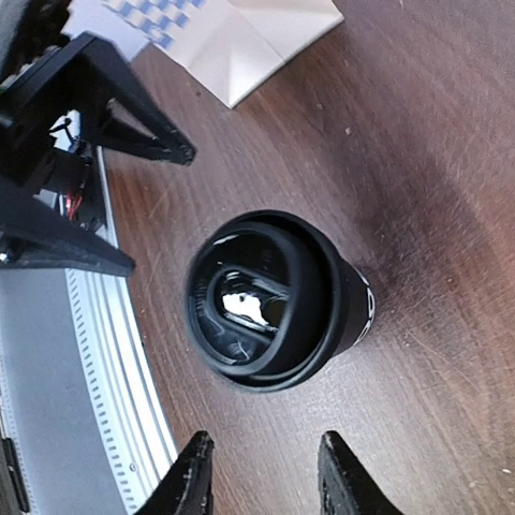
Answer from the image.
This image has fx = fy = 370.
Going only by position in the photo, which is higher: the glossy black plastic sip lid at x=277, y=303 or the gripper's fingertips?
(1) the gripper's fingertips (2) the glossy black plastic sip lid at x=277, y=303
(2)

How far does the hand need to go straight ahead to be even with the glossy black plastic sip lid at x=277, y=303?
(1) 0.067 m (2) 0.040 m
(1)

